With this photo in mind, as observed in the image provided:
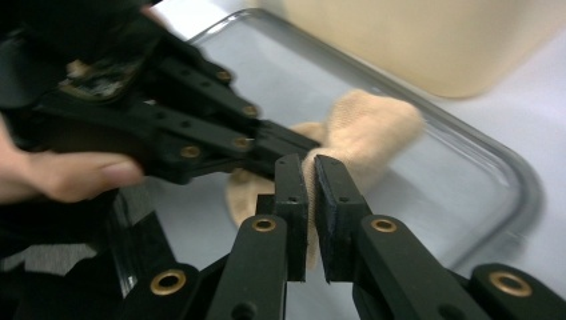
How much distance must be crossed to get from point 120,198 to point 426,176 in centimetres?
19.5

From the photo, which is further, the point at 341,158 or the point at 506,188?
the point at 506,188

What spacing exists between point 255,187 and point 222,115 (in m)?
0.037

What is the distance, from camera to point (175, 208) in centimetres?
18.4

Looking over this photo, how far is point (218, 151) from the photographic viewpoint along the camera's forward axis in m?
0.120

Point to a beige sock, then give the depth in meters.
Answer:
[363,134], 0.102 meters

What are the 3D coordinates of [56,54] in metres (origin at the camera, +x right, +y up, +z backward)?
(-0.076, 0.036, -0.097)

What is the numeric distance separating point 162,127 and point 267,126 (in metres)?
0.043

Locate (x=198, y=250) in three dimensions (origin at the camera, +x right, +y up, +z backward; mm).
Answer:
(-47, -51, -163)

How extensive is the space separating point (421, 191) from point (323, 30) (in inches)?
5.72

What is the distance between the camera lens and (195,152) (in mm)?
114

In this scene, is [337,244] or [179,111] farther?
[179,111]

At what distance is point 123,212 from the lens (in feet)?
0.630

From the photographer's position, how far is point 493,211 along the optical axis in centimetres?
13.3

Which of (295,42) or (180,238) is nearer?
(180,238)

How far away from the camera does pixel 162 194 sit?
0.637ft

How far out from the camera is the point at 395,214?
14.5 cm

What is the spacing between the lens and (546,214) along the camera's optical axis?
129mm
